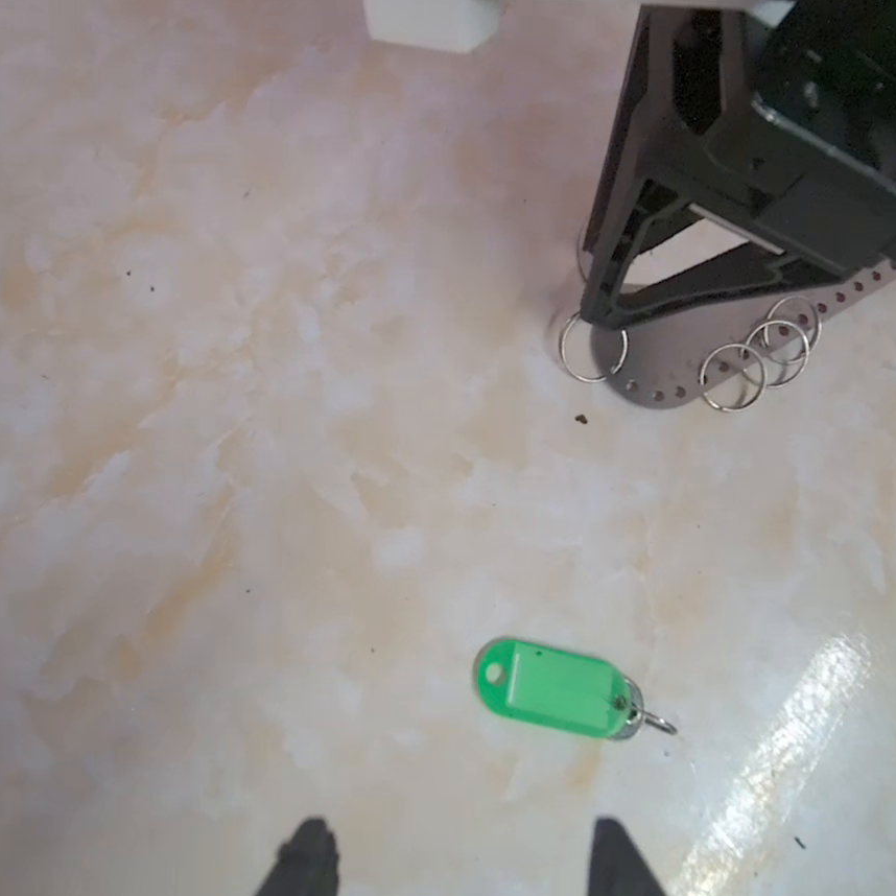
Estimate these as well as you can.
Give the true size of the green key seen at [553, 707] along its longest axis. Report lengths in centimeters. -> 5.5 centimeters
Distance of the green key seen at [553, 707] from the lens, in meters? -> 0.217 meters
